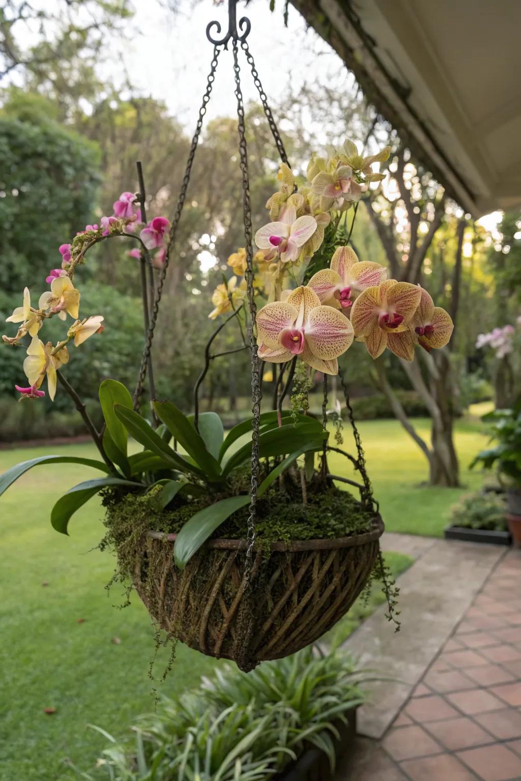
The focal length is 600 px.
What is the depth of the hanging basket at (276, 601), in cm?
69.6
